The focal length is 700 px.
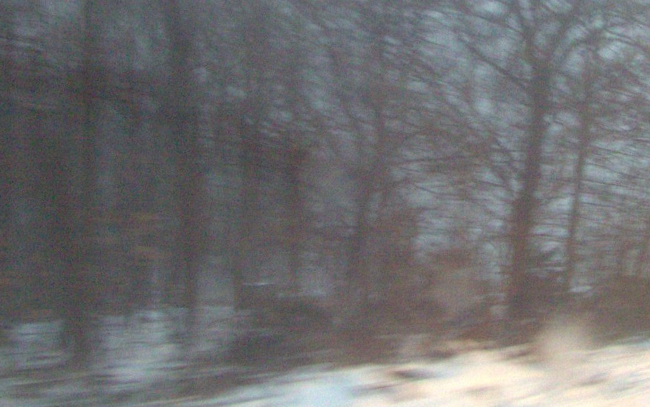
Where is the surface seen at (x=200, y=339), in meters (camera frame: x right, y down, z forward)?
(-1.35, 1.44, 7.69)

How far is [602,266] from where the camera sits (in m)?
12.0

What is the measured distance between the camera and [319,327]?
6.99m

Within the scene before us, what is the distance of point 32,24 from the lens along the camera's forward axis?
3.50 meters

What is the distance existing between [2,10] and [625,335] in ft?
31.4

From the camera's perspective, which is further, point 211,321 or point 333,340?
point 211,321

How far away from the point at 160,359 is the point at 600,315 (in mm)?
8025

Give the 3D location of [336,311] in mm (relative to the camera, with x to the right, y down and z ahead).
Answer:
(127, 1095, 7262)

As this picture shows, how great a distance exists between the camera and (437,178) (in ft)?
24.7

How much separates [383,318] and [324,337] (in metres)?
0.63

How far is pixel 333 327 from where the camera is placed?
7443 mm

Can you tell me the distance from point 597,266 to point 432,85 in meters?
4.27

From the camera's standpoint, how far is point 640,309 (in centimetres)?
1097

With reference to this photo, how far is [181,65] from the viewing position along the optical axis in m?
7.47

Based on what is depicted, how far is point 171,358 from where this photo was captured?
1251 centimetres

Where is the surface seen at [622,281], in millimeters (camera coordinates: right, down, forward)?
(4975, 1260, 11307)

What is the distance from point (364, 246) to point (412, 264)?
1.11 m

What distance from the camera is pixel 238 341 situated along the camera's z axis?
282 inches

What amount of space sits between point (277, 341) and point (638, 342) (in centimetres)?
535
